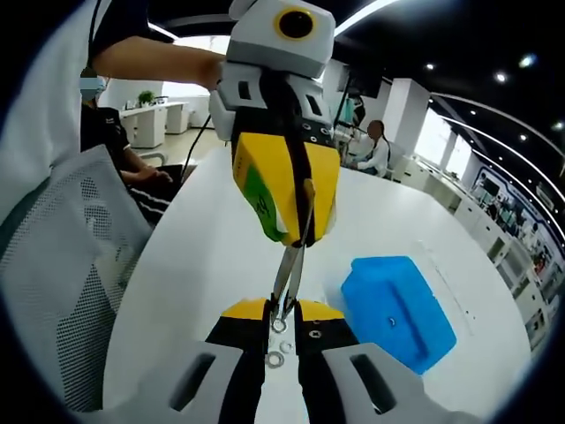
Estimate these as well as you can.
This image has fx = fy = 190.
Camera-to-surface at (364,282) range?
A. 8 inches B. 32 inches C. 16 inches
A.
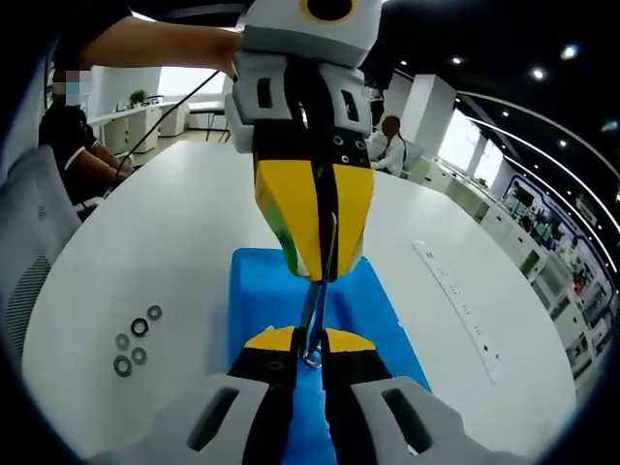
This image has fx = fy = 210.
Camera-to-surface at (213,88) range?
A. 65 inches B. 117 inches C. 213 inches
B.
